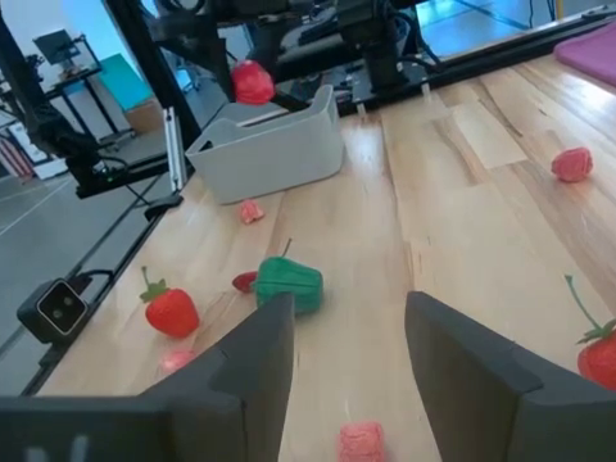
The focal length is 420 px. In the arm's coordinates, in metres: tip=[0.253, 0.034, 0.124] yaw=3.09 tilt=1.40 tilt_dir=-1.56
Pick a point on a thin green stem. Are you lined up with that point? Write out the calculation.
Thin green stem: pixel (569, 277)
Where the gripper would land if lowered vertically: below the image
Offset right in the image ≈ 0.112 m
Offset up in the image ≈ 0.131 m
Image right, in the arm's axes = (cos(yaw), sin(yaw)) = (cos(3.09), sin(3.09)) = (-0.999, 0.052)
Image up, in the arm's axes = (-sin(yaw), cos(yaw)) = (-0.052, -0.999)
Move = offset right · image right + offset up · image up = 0.112 · (-0.999, 0.052) + 0.131 · (-0.052, -0.999) = (-0.119, -0.125) m
Target = tip + move = (0.253, 0.034) + (-0.119, -0.125) = (0.134, -0.091) m
Distance to move = √((-0.119)² + (-0.125)²) = 0.173 m
Lined up (within 0.02 m)? 0.173 ≥ 0.02, so no
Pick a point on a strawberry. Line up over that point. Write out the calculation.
Strawberry: pixel (172, 316)
Where the gripper would land if lowered vertically: below the image
Offset right in the image ≈ -0.182 m
Offset up in the image ≈ 0.179 m
Image right, in the arm's axes = (cos(yaw), sin(yaw)) = (cos(3.09), sin(3.09)) = (-0.999, 0.052)
Image up, in the arm's axes = (-sin(yaw), cos(yaw)) = (-0.052, -0.999)
Move = offset right · image right + offset up · image up = -0.182 · (-0.999, 0.052) + 0.179 · (-0.052, -0.999) = (0.173, -0.188) m
Target = tip + move = (0.253, 0.034) + (0.173, -0.188) = (0.426, -0.154) m
Distance to move = √(0.173² + (-0.188)²) = 0.255 m
Lined up already (within 0.02 m)? 0.255 ≥ 0.02, so no
